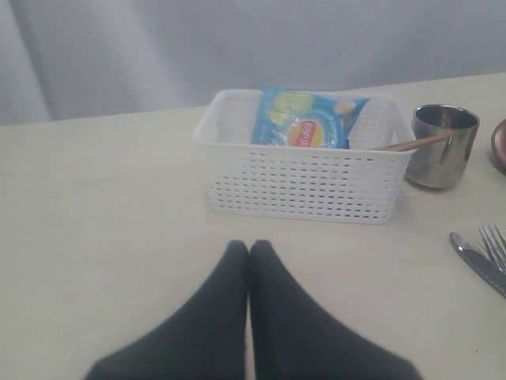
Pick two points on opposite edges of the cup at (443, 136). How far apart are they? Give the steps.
Actual span ~ 9.8 cm
Edges: (435, 189), (448, 106)
Apparent span = sqrt((448 - 435)**2 + (189 - 106)**2) = 84 px
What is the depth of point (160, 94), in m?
0.695
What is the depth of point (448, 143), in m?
0.409
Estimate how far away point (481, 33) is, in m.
0.774
